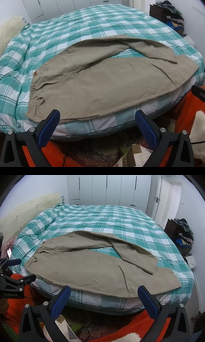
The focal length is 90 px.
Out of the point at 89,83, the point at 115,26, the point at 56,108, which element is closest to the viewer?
the point at 56,108

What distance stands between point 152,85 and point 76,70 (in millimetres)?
309

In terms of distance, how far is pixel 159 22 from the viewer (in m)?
0.587

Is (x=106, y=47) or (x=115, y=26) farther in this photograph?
(x=115, y=26)

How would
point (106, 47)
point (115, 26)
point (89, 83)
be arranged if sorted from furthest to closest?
point (115, 26), point (106, 47), point (89, 83)

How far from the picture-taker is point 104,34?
534 mm

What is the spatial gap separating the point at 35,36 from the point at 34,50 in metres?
0.363

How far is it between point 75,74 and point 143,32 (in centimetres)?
55.3

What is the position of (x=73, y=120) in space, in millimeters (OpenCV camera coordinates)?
(-92, 116, 259)

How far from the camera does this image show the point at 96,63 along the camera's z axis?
398mm

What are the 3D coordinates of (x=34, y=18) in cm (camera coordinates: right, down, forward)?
(-163.1, -159.5, 128.3)

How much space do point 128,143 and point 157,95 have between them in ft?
1.739

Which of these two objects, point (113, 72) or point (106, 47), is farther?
point (106, 47)

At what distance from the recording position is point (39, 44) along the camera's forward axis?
61.6 centimetres

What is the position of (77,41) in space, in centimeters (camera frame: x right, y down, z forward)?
(-16.2, -28.0, 53.4)

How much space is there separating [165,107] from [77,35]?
697mm

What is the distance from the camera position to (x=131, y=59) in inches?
15.42

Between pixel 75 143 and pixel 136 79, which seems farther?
pixel 75 143

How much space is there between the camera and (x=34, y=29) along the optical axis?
2.545ft

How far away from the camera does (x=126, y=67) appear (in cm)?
36.1

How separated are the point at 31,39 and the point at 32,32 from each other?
0.610ft

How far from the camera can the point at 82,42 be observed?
1.568 feet

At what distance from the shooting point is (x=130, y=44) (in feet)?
1.422
